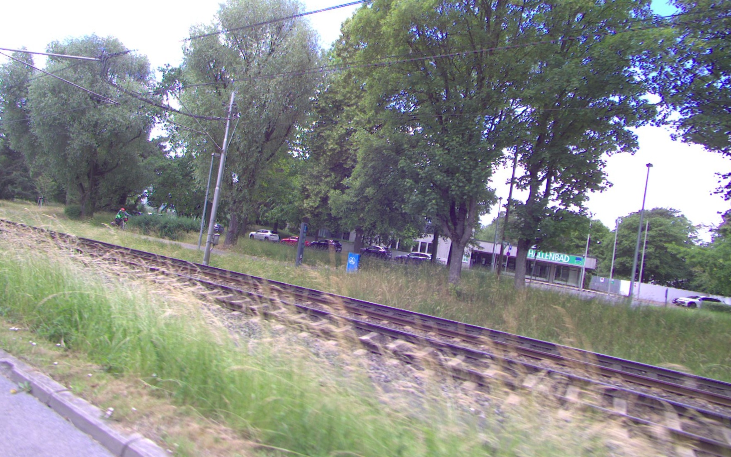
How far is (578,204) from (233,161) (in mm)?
21829

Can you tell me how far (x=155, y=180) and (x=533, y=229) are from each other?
124ft

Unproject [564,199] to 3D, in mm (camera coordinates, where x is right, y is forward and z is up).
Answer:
(7986, 16475, 1126)

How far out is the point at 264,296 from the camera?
467 inches

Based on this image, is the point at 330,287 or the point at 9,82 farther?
the point at 9,82

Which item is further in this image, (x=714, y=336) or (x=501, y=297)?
(x=501, y=297)

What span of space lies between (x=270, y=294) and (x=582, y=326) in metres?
10.6

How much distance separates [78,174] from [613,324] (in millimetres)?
47039

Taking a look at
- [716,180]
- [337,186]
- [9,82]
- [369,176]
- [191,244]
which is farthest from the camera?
[9,82]

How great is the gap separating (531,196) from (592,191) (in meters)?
2.59

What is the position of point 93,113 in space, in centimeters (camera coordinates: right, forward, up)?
(-2394, 3631, 971)

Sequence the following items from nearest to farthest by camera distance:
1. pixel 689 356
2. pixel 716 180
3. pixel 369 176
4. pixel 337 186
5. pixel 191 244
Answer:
pixel 689 356 < pixel 716 180 < pixel 369 176 < pixel 337 186 < pixel 191 244

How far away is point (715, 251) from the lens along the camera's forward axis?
85.3 ft

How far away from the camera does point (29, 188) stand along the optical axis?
180ft

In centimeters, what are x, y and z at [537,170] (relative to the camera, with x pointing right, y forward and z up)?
(735, 1755, 239)

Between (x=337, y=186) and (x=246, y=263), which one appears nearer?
(x=246, y=263)

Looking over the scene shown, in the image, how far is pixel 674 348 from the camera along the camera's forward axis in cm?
1276

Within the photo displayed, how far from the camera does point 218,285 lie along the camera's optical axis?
11.8 m

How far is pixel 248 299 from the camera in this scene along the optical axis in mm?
10835

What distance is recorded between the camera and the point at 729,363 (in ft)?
38.7

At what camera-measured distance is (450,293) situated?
55.9 ft

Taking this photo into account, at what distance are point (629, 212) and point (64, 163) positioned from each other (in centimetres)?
7990

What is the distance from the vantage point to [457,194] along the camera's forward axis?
54.5ft
